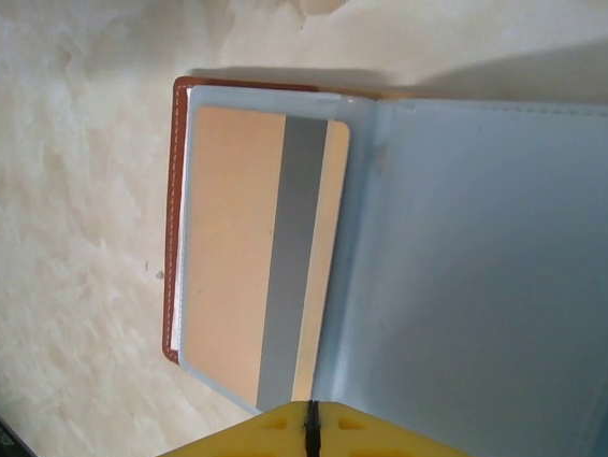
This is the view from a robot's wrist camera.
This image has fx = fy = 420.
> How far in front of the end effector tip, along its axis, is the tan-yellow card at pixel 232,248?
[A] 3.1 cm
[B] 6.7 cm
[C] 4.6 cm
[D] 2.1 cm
C
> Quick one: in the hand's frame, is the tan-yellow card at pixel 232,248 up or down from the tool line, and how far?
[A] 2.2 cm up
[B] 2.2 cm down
A
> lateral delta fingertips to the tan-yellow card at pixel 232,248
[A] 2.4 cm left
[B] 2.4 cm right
A
